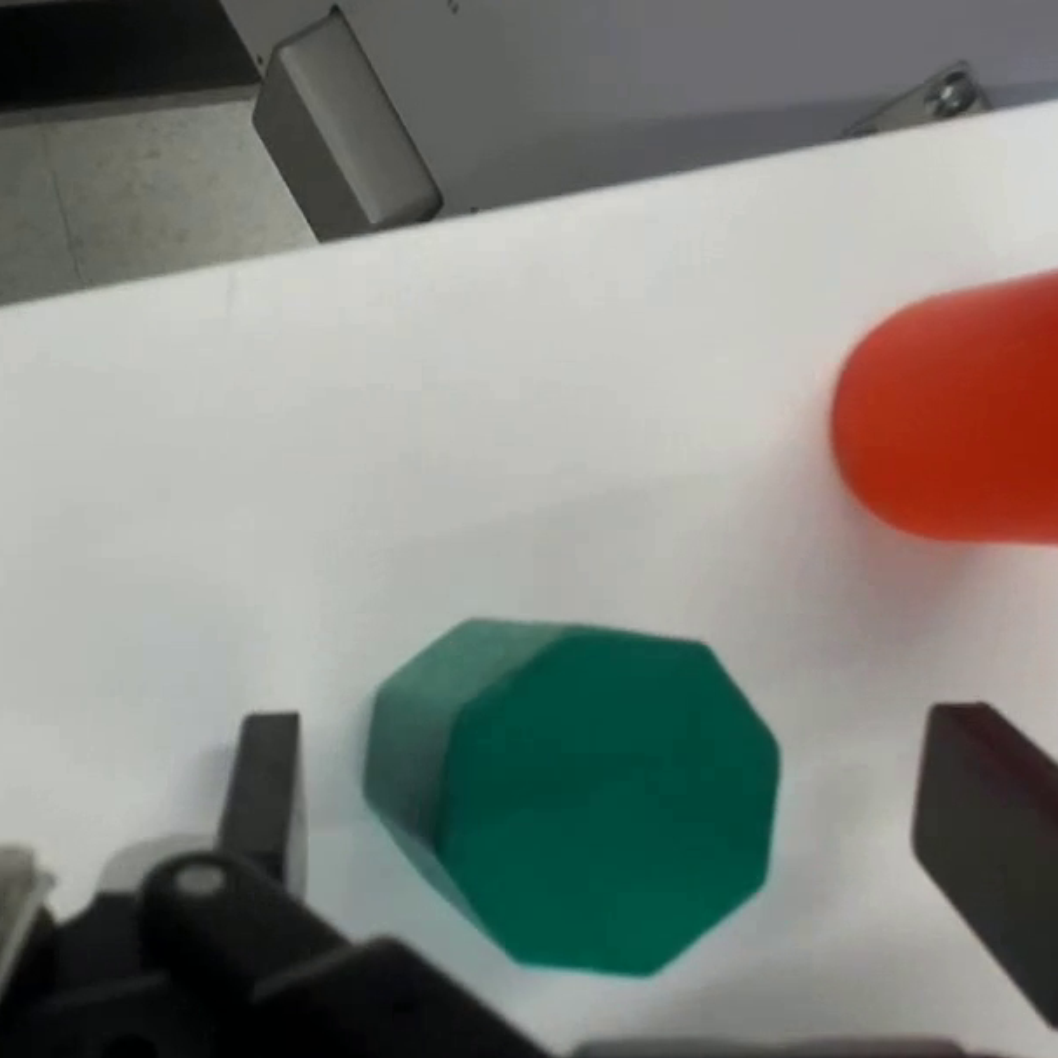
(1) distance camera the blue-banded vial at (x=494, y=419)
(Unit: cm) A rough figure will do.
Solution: Blue-banded vial not visible.
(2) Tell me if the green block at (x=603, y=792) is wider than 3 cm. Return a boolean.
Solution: True
